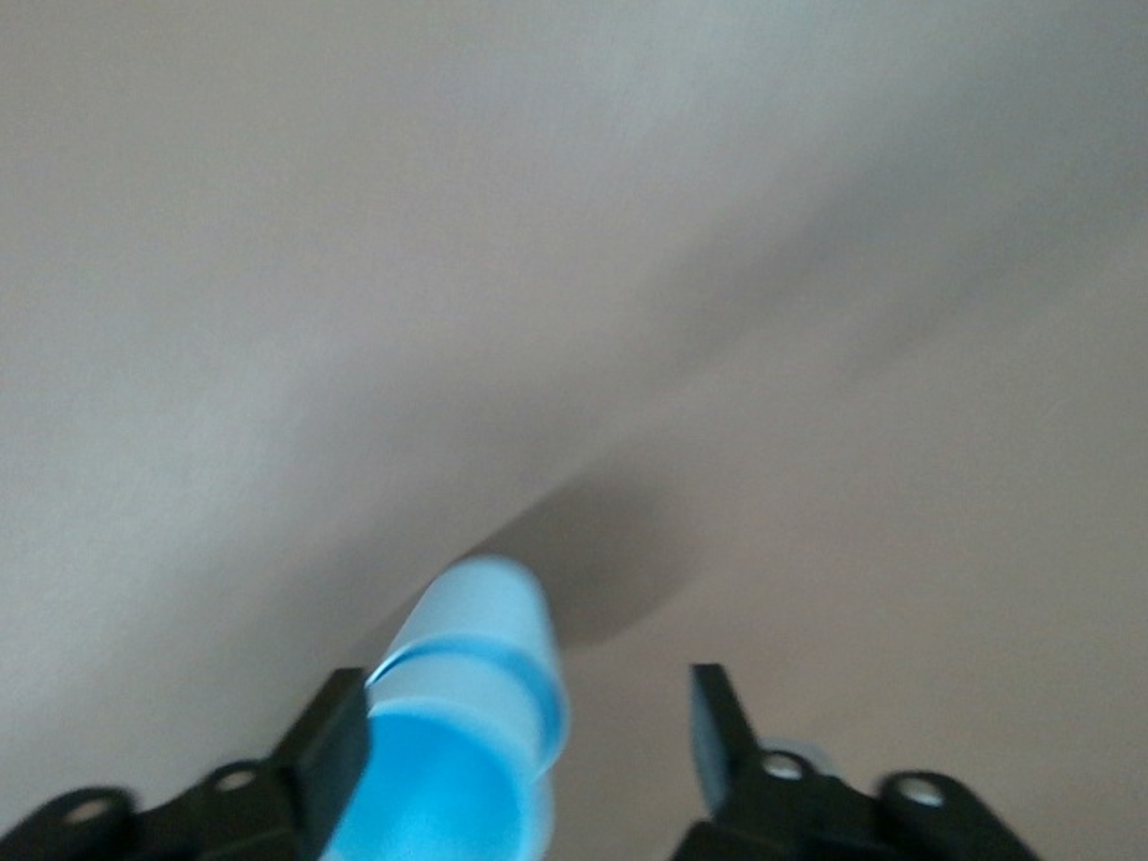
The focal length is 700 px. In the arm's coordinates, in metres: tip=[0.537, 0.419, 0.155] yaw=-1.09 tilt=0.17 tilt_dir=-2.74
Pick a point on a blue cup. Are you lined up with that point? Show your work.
Blue cup: at (463, 691)
Going straight down, the gripper lands at: (555, 467)
Gap right in the image ≈ -0.020 m
Gap up in the image ≈ -0.015 m
Image right, in the arm's axes = (cos(yaw), sin(yaw)) = (cos(-1.09), sin(-1.09)) = (0.462, -0.887)
Image up, in the arm's axes = (-sin(yaw), cos(yaw)) = (0.887, 0.462)
Move = gap right · image right + gap up · image up = -0.020 · (0.462, -0.887) + (-0.015) · (0.887, 0.462) = (-0.023, 0.011) m
Target = tip + move = (0.537, 0.419) + (-0.023, 0.011) = (0.514, 0.430) m
Distance to move = √((-0.023)² + 0.011²) = 0.025 m
Lined up (within 0.02 m)? 0.025 ≥ 0.02, so no
